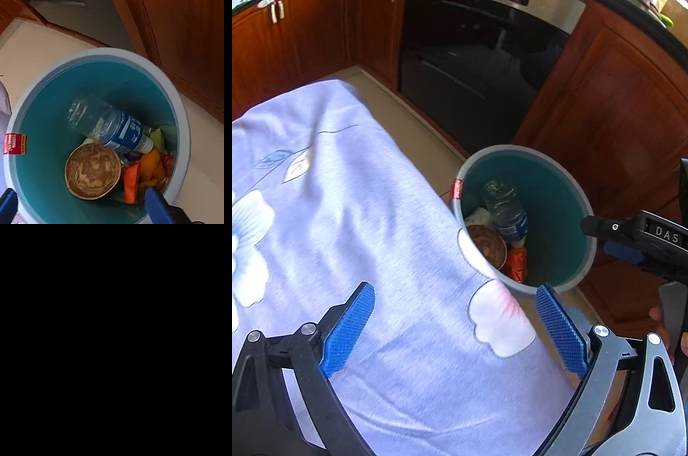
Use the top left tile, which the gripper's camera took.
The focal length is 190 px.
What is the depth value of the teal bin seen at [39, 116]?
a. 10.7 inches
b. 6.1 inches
a.
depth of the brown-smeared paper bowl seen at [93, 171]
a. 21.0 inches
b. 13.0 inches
b.
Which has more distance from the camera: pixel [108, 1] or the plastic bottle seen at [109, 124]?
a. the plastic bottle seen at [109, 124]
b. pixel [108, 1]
b.
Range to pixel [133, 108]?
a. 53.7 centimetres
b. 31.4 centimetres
b.
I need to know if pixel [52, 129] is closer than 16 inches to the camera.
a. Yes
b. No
a.
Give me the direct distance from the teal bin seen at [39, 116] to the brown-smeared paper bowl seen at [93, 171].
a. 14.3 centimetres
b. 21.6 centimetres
a.
